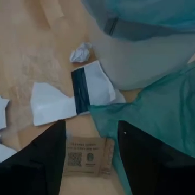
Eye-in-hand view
I need the distance from the fingertips to the brown sleeve at (86, 156). Reply in plain English.

Measured from the fingertips, the brown sleeve at (86, 156) is 7.3 inches away.

